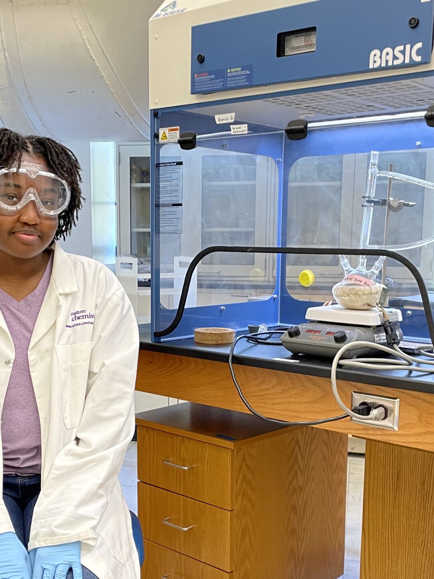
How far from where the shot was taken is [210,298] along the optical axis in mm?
2117

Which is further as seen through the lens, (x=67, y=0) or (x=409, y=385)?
(x=67, y=0)

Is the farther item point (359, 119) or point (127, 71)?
point (127, 71)

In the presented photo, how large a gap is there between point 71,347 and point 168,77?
820 mm

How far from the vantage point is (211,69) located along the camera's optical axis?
177 cm

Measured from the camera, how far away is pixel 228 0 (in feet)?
5.77

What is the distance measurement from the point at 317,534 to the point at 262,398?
67 centimetres

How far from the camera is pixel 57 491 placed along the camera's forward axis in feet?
4.16

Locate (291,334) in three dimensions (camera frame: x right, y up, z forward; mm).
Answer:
(171, -105, 1671)

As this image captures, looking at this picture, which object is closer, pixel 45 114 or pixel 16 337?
pixel 16 337

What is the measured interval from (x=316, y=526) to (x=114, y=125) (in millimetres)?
1714

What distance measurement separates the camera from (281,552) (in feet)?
6.48

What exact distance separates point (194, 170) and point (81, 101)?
935 millimetres

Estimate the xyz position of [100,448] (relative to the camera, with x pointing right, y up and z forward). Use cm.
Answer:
(-22, -30, 133)

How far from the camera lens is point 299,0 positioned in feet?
5.34

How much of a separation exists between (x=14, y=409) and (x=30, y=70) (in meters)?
1.72

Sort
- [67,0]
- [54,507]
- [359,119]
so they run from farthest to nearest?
[67,0], [359,119], [54,507]

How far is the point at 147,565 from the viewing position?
2029 millimetres

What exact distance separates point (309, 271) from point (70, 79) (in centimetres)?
119

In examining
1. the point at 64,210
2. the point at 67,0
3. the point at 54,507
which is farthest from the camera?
the point at 67,0

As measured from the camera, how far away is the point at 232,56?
1729mm

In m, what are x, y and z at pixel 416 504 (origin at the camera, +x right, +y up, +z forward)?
(0.51, -0.55, 1.83)

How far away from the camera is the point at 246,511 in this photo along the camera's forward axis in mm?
1857
